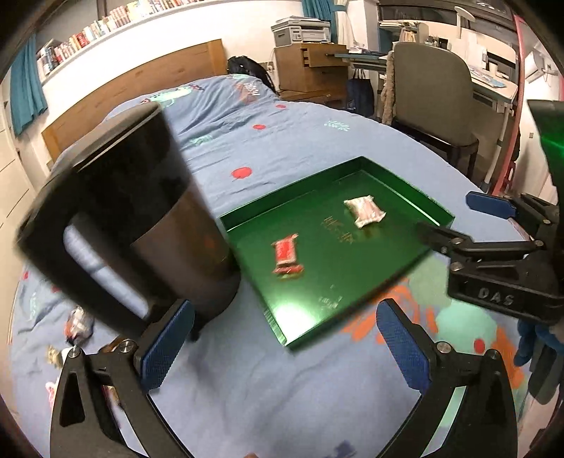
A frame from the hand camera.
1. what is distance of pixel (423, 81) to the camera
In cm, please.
61.3cm
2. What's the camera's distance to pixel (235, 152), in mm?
538mm
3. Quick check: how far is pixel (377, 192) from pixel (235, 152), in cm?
37.5cm
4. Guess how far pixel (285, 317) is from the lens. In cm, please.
23.6cm
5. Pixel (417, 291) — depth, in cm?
22.2cm
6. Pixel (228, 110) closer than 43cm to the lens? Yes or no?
no
